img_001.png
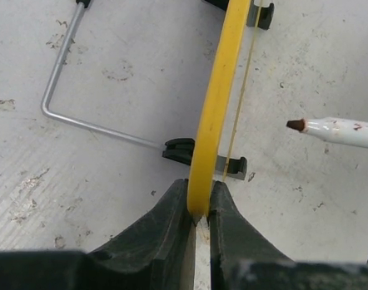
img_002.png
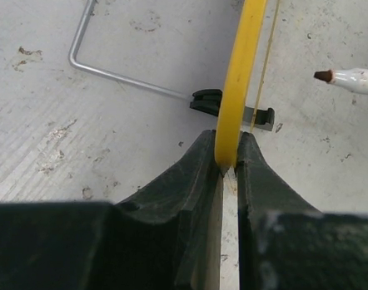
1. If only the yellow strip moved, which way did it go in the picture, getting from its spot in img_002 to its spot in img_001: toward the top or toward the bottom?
Toward the bottom
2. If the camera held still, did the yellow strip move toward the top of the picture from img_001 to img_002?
Yes
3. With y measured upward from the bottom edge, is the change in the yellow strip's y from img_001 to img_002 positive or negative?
Positive
